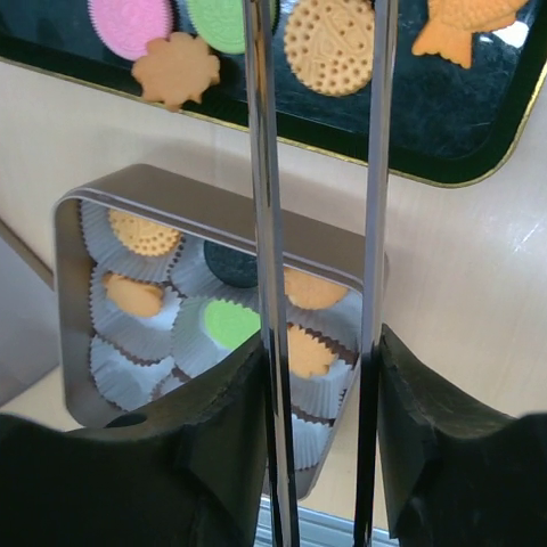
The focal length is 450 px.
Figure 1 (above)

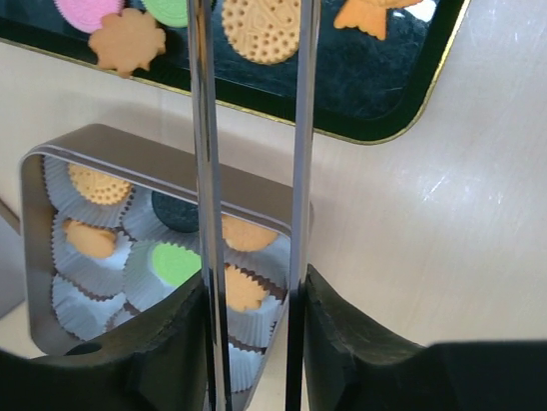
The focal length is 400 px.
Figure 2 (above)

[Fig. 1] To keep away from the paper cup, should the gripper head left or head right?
Right

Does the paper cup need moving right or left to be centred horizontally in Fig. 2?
Right

